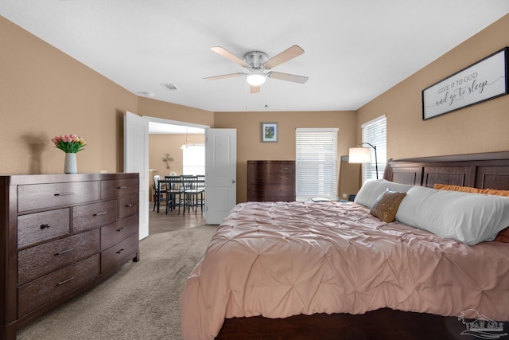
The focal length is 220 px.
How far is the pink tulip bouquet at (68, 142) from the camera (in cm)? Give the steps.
Opposite edges: (54, 146), (85, 142)
True size: about 31.1 cm
Apparent size = sqrt((85 - 54)^2 + (146 - 142)^2) = 31 px
Depth = focal length * true size / apparent size = 220 * 31.1 / 31 = 220.7 cm
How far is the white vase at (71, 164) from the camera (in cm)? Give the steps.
Opposite edges: (70, 152), (70, 173)
True size: about 20.4 cm
Apparent size = 173 - 152 = 21 px
Depth = focal length * true size / apparent size = 220 * 20.4 / 21 = 213.7 cm
